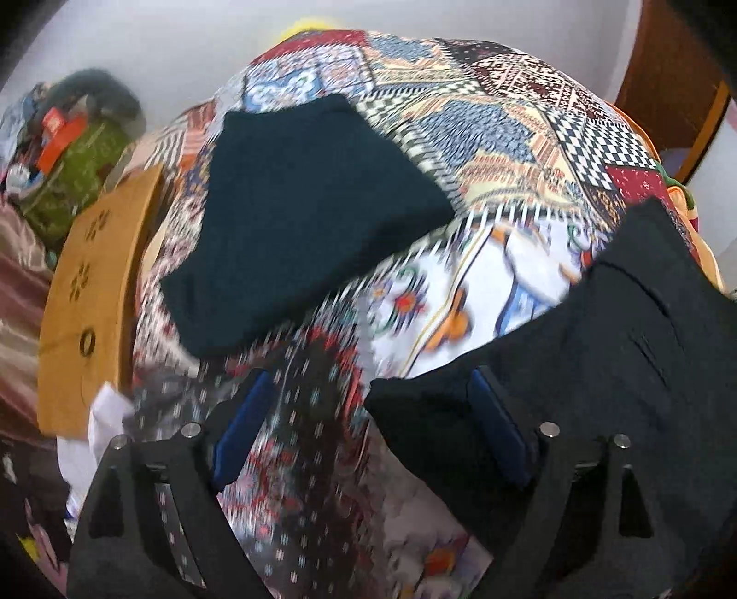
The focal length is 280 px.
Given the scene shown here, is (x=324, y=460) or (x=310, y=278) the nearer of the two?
(x=324, y=460)

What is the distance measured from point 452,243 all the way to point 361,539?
6.92 inches

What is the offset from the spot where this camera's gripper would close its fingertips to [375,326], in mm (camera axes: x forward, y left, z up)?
(37, -4, 18)

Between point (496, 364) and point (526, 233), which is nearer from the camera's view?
point (496, 364)

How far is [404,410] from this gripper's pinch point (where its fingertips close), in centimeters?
2.7

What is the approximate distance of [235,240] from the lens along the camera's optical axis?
230 millimetres

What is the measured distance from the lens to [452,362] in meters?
0.123

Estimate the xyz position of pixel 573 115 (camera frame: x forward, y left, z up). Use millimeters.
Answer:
(271, -302, 269)

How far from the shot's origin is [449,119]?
23.8 cm

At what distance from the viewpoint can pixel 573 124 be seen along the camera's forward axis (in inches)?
9.77

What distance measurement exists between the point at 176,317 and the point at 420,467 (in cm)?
22.7

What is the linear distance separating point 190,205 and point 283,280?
22.7 centimetres

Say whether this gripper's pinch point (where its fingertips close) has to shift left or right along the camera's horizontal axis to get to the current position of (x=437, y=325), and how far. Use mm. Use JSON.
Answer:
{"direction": "right", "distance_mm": 34}

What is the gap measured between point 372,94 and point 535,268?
0.383m

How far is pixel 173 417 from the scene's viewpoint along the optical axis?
6.62 inches

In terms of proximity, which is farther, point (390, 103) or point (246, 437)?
point (390, 103)

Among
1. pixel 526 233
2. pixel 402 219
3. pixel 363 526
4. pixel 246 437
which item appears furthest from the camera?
pixel 402 219

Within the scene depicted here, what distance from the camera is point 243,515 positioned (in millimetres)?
148

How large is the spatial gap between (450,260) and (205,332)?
19.7 cm

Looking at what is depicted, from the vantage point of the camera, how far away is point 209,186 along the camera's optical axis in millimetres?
271

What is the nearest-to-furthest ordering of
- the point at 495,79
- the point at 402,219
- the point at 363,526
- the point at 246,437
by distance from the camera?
the point at 246,437
the point at 363,526
the point at 402,219
the point at 495,79

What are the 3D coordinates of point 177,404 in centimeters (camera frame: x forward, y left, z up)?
(17.6, 15.3, -8.5)

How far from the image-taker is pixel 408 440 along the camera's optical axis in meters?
0.107

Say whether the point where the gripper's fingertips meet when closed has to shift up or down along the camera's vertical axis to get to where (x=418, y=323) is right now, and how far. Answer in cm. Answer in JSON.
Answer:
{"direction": "up", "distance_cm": 2.1}

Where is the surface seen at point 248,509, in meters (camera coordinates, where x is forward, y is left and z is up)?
(0.152, 0.090, -0.157)

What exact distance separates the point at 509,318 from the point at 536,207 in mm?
87

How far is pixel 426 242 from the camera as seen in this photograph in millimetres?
180
